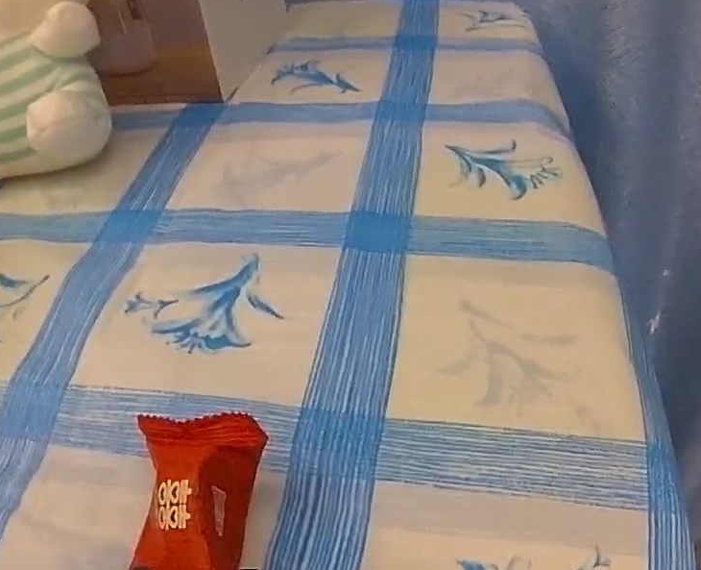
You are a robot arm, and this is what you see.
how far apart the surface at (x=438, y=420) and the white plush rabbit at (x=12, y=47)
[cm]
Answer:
~28.2 cm
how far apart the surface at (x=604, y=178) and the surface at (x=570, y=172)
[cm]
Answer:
~27.9 cm
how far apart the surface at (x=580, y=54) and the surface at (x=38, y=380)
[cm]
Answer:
~47.4 cm
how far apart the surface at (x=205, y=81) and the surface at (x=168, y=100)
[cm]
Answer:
~3.0 cm
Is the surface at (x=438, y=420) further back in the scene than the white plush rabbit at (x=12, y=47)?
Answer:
no
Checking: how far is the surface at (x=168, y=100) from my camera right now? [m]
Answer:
~0.435 m
